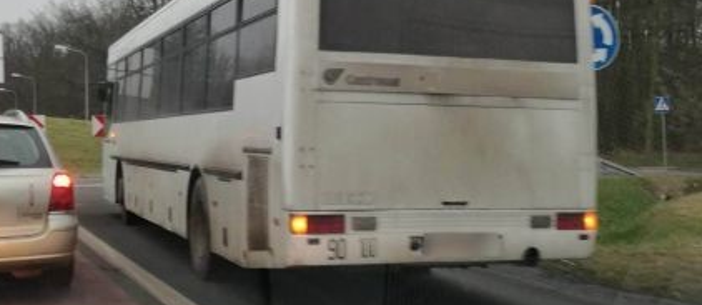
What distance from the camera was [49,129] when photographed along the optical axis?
162 ft

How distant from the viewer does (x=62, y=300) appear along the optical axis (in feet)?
26.9

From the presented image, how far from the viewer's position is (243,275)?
966 centimetres

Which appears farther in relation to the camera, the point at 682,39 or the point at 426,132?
the point at 682,39

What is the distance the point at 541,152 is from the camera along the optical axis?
24.5 feet

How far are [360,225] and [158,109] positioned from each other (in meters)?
5.35

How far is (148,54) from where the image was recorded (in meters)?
12.6

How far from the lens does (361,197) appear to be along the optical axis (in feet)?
23.0

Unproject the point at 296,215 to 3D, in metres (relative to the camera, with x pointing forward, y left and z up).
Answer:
(6.86, 0.37, -0.44)

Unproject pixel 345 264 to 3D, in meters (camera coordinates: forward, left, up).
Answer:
(6.95, 0.04, -0.78)

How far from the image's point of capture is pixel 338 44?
7.03m

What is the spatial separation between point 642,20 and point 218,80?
39566 millimetres

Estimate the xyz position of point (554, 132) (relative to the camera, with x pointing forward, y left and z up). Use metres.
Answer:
(7.51, -1.57, 0.15)

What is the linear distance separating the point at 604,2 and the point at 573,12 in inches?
1604

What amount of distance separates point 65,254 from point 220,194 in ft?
4.46

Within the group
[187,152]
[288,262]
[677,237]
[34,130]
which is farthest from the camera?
[677,237]

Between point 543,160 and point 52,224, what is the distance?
12.8 ft

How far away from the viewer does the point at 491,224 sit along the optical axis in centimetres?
731

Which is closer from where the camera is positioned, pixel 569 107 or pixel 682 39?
pixel 569 107

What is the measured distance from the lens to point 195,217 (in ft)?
31.3

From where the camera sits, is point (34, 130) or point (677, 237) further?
point (677, 237)

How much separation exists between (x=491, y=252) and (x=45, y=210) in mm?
3511

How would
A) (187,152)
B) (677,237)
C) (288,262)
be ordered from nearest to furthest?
(288,262) < (187,152) < (677,237)
